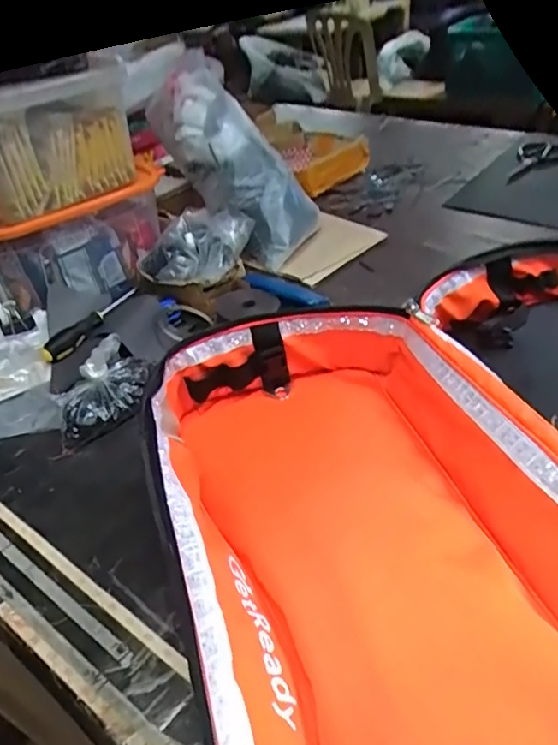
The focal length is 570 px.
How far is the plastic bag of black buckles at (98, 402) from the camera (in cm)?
75.9
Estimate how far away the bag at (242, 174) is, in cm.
103.2
